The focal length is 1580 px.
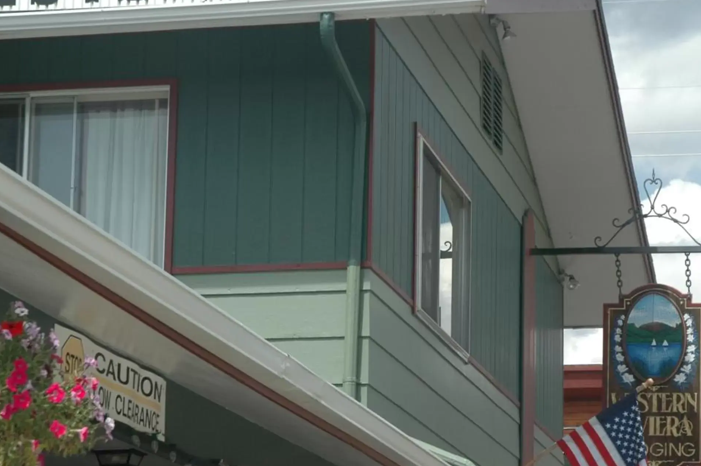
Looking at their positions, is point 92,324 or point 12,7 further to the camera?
point 12,7

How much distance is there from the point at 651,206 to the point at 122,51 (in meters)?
6.42

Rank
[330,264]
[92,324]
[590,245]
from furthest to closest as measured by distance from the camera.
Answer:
1. [590,245]
2. [330,264]
3. [92,324]

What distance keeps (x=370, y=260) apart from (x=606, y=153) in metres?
5.59

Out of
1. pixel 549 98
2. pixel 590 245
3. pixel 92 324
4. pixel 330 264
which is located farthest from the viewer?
pixel 590 245

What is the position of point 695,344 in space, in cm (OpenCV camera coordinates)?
(313, 101, 1422)

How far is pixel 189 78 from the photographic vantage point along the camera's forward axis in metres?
10.9

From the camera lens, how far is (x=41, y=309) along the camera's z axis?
19.8 ft

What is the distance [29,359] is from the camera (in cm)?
517

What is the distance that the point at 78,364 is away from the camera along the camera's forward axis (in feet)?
19.7

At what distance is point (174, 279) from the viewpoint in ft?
19.3

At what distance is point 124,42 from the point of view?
10991 millimetres

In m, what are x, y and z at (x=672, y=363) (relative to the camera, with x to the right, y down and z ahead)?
(2.94, 1.19, 14.33)

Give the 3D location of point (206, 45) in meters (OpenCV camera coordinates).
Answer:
(-0.99, -1.28, 10.90)

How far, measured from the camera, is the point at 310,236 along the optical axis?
10.4 metres

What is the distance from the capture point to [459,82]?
1281 cm

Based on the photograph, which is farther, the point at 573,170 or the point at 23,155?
the point at 573,170

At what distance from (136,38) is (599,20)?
13.1 feet

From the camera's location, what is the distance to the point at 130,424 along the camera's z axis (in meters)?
6.53

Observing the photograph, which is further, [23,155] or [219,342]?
[23,155]

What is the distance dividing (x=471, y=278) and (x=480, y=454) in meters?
1.50

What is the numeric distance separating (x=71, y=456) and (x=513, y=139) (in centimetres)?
730

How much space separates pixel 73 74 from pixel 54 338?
581 cm
